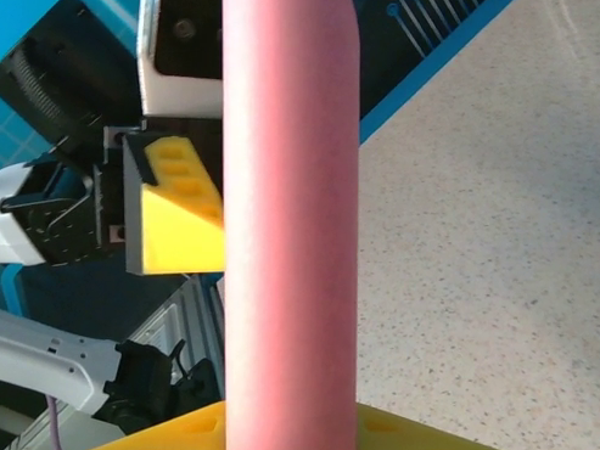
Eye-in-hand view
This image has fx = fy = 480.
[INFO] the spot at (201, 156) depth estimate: 219 millimeters.
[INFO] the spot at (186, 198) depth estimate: 163 millimeters.
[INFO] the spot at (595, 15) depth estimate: 572 millimeters.
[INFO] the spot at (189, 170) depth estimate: 178 millimeters.
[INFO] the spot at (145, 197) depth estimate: 162 millimeters.
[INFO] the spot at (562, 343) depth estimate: 368 millimeters.
